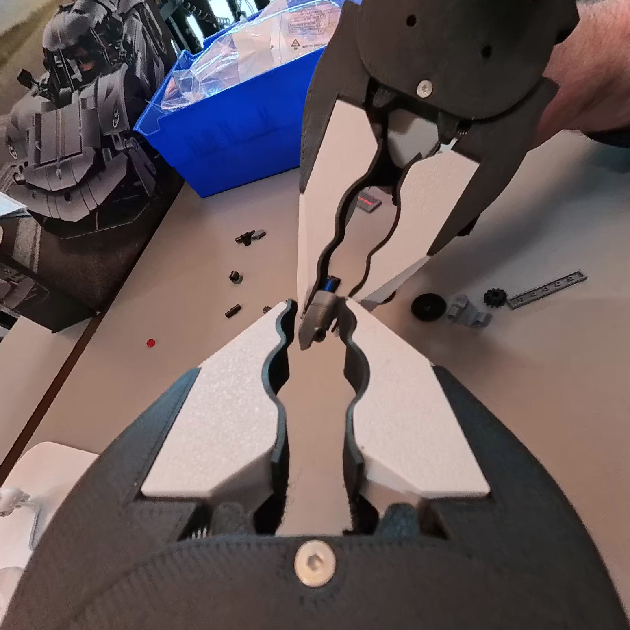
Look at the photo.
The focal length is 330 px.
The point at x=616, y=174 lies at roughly 9.7 in from the camera.
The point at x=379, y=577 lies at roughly 1.8 in from the camera.
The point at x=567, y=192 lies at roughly 10.0 in from the camera.
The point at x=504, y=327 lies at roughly 8.3 in from the camera.
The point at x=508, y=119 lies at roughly 5.2 in from the camera.
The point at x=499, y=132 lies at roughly 5.3 in from the camera.
